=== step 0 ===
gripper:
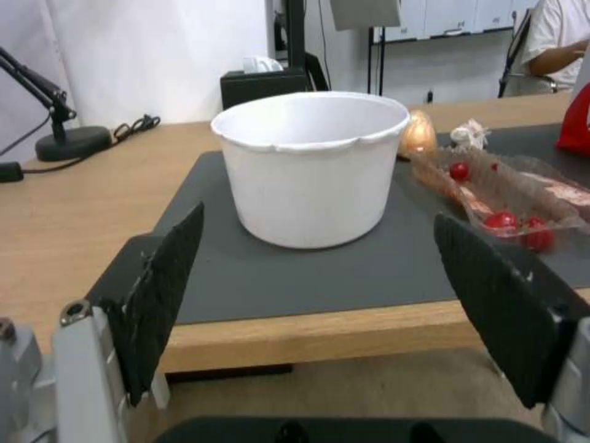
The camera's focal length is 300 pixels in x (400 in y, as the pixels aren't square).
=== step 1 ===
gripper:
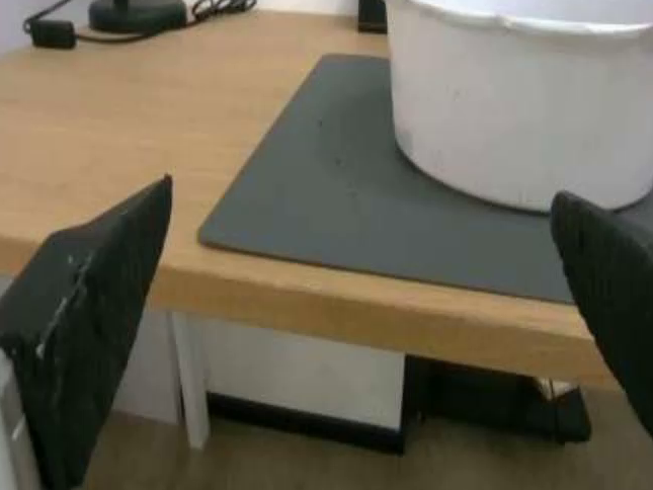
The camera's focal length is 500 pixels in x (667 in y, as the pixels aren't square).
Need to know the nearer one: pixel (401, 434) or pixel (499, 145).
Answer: pixel (499, 145)
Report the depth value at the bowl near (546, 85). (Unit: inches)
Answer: roughly 10.9 inches
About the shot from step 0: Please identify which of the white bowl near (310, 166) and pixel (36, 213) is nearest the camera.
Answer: the white bowl near (310, 166)
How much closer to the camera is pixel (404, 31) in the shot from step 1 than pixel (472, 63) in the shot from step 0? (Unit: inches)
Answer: 99.3 inches
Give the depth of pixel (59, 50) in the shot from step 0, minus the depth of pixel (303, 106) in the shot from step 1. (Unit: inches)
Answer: 11.4 inches
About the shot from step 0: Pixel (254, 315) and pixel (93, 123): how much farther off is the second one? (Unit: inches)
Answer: roughly 22.1 inches
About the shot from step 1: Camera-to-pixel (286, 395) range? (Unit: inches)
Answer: roughly 48.1 inches
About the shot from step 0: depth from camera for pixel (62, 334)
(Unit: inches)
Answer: roughly 2.8 inches
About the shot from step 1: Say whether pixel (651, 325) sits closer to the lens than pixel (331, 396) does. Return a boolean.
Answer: true
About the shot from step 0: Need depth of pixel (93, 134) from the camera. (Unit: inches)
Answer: roughly 26.1 inches
